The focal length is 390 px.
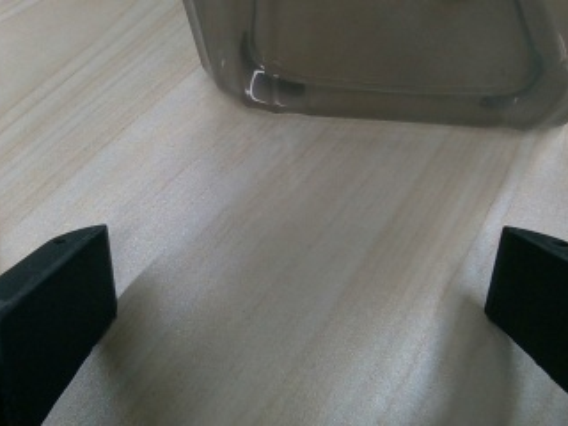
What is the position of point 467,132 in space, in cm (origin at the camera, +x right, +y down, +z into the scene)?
(5.9, -2.6, 12.6)

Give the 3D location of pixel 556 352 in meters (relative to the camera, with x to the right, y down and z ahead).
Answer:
(0.050, 0.026, 0.072)

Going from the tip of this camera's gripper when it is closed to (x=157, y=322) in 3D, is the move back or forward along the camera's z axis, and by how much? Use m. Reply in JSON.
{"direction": "back", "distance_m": 0.019}

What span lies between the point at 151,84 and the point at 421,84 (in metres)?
0.093

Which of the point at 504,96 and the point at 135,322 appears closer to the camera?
the point at 135,322

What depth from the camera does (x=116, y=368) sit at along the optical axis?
0.089m

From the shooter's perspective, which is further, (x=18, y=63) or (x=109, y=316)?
(x=18, y=63)

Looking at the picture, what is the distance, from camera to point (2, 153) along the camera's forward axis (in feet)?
0.376

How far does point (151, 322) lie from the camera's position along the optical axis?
9.4 centimetres

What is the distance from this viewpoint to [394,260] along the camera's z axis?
10.5 cm

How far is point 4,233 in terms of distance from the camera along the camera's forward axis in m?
0.103

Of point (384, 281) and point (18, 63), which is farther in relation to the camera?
point (18, 63)

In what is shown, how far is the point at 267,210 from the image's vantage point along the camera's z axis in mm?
110

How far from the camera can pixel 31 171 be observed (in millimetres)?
112

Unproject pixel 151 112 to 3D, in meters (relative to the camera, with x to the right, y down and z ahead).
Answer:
(-0.044, -0.033, 0.125)

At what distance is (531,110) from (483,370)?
8.6cm

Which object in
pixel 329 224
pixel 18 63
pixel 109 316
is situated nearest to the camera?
pixel 109 316

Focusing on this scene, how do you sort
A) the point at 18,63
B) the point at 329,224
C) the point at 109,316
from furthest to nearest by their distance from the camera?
the point at 18,63 → the point at 329,224 → the point at 109,316

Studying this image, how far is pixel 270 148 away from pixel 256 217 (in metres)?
0.025

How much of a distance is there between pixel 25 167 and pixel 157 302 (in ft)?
0.202

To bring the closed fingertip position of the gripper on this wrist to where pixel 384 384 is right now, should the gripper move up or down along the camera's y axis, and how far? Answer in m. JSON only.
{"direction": "down", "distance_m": 0.033}

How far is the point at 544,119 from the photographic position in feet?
0.420

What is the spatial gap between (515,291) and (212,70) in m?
0.112

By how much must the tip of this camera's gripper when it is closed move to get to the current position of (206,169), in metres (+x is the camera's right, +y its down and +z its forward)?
(-0.028, -0.020, 0.002)

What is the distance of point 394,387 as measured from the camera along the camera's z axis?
90 millimetres

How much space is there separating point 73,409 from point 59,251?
4.1 cm

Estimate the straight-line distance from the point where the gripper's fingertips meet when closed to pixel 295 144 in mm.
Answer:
29
